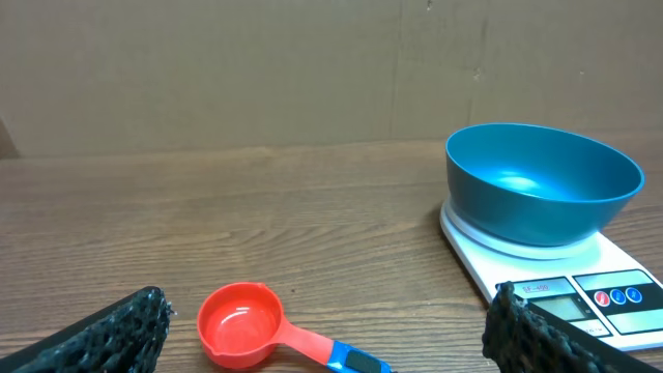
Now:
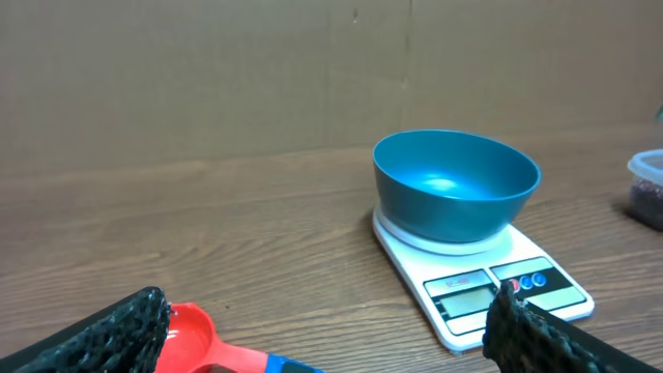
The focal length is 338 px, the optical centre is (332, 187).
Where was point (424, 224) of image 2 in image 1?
[500, 223]
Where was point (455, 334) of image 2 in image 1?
hidden
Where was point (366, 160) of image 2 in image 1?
[434, 153]
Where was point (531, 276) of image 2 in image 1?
[625, 290]
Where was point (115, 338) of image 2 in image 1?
on the gripper
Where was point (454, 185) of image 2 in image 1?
[535, 185]
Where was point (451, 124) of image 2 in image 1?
[527, 119]
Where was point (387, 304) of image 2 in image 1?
[454, 303]
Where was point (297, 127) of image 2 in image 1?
[362, 118]
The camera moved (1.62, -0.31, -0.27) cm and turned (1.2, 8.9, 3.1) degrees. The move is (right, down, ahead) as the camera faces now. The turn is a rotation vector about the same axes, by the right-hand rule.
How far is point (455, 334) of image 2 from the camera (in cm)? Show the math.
In image 1: hidden, so can't triangulate
Depth ≈ 26.7 cm
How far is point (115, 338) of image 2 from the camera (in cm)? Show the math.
In image 1: it moves with the camera, so can't triangulate
Depth ≈ 7.3 cm
